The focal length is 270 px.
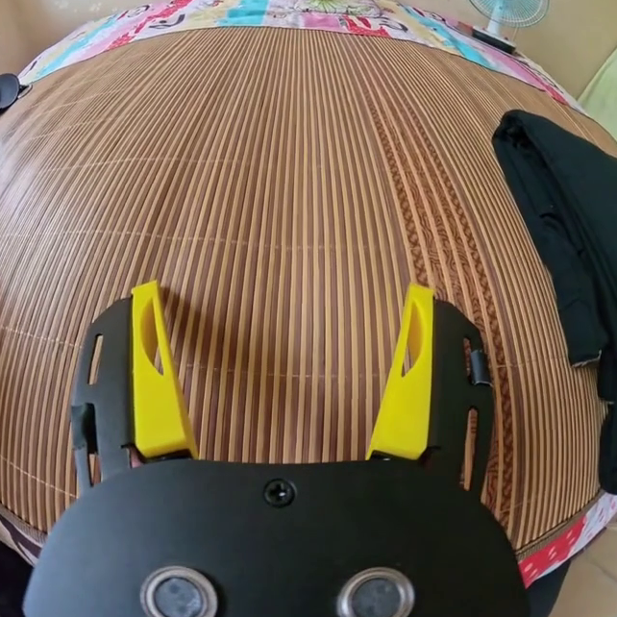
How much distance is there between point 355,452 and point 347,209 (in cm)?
15.5

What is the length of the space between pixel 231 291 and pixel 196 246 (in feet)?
0.14

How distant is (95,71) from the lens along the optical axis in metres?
0.28

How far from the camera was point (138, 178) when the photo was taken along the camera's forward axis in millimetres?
180

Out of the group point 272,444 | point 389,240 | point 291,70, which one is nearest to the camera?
point 272,444

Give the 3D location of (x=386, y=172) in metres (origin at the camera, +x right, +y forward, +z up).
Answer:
(0.069, 0.206, 0.113)

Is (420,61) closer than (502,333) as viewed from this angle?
No

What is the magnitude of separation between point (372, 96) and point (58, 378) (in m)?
0.41

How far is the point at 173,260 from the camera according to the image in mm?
155

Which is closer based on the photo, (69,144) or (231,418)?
(231,418)

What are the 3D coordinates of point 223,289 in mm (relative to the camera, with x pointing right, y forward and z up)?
(-50, 152, 11)

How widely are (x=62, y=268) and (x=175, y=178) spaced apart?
114mm

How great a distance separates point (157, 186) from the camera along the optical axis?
0.584 ft

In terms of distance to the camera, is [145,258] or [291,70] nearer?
[145,258]

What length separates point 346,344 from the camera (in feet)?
0.49

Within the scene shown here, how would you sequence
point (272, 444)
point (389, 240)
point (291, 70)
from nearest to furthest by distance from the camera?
point (272, 444)
point (389, 240)
point (291, 70)

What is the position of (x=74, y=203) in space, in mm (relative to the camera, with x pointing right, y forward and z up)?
(-202, 165, 88)

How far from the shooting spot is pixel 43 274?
0.14 meters

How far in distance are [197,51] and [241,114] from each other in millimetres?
277

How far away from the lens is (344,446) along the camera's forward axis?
128 mm

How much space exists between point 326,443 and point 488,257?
0.583ft

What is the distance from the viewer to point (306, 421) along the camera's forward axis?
13.1 centimetres

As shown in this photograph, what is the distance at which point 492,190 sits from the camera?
21.7cm
